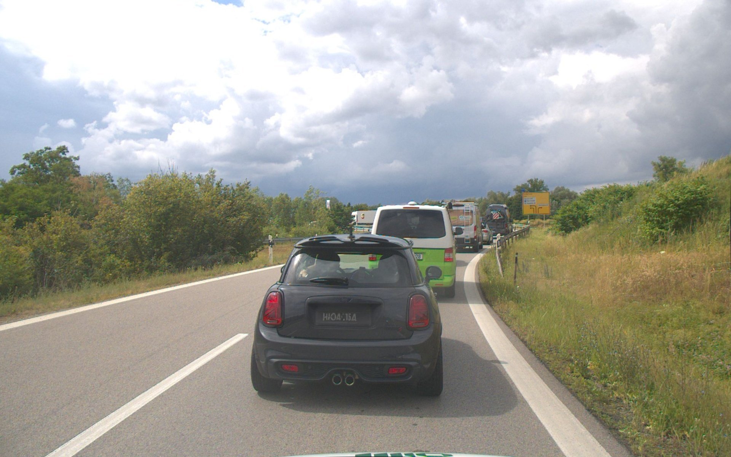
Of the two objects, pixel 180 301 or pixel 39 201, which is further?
pixel 39 201

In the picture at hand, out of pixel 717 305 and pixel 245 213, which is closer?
pixel 717 305

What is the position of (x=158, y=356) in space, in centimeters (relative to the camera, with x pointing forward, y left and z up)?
(723, 250, -147)

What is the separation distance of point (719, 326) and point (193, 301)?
30.8 ft

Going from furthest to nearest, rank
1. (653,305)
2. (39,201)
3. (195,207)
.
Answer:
(39,201) → (195,207) → (653,305)

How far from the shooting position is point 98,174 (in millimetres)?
65901

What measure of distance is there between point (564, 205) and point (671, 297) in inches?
2367

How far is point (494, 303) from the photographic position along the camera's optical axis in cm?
1245

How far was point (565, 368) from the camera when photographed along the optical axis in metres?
6.88

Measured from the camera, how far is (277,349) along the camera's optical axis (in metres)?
5.20

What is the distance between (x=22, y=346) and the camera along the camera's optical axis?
7737mm

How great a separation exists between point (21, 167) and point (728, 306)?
7759cm

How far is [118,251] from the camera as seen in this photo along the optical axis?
27.5 m

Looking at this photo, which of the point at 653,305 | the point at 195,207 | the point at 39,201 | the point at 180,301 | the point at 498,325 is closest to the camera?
the point at 498,325

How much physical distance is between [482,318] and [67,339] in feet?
20.5

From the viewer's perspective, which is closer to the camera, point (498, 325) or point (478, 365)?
point (478, 365)

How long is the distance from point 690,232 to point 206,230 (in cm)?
2047

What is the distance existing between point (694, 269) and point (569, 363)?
7434mm

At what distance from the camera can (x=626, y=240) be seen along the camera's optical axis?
87.8 feet

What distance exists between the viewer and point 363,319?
5358 millimetres

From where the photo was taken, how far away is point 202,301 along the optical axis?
12.5 metres

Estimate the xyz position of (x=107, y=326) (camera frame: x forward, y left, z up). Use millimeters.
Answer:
(9322, 4010, -1472)

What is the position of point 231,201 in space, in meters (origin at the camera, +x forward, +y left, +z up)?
(29.22, 6.64, 1.05)
